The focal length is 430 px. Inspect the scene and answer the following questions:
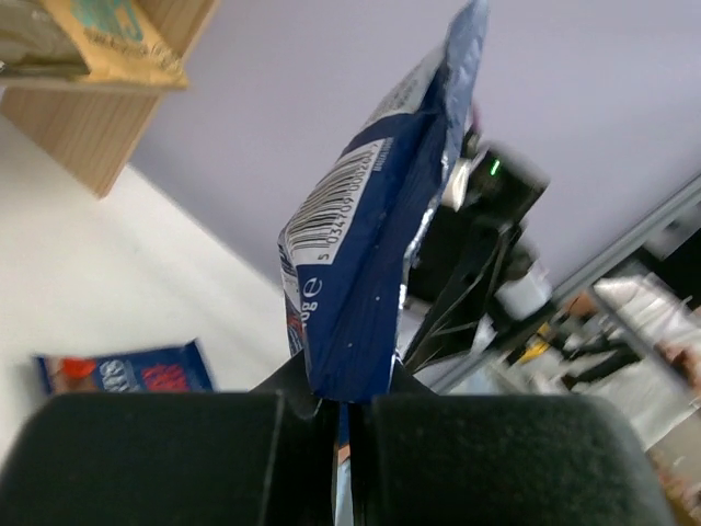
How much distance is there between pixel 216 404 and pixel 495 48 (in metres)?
0.814

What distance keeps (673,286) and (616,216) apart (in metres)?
0.226

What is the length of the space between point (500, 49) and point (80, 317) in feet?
2.427

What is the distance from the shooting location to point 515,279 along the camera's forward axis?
0.414m

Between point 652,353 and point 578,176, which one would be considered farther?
point 652,353

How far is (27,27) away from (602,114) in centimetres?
79.5

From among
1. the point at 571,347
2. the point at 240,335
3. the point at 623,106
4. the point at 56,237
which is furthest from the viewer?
the point at 571,347

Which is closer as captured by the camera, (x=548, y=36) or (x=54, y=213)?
(x=54, y=213)

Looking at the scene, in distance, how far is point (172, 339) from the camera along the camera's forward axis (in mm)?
572

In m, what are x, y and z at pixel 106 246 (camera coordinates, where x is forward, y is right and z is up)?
(0.609, -0.353, 0.030)

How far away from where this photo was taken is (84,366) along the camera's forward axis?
434 mm

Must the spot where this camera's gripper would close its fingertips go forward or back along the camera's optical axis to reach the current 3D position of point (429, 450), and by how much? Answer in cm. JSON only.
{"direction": "back", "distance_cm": 11.8}

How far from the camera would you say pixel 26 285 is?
1.579 ft

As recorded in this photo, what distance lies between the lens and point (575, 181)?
0.772 meters

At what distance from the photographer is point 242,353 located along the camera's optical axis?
0.646 m

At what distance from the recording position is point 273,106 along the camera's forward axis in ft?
2.562

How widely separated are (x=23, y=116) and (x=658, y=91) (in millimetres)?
1015

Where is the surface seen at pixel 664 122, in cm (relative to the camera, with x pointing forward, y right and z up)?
(71.7, 53.0, 24.6)

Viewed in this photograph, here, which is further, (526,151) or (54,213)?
(526,151)

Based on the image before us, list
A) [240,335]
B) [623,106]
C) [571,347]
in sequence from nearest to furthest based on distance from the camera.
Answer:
[240,335] → [623,106] → [571,347]

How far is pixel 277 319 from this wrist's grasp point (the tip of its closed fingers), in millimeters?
638

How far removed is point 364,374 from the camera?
3.40 inches

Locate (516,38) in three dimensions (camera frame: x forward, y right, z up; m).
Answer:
(0.701, 0.272, 0.378)

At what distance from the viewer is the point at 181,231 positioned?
0.753 meters

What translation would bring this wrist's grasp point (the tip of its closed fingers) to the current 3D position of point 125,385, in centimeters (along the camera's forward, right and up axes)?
(30.1, -23.9, -10.6)

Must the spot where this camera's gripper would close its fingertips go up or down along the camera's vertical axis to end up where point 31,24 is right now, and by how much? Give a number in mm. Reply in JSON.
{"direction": "up", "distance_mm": 221}
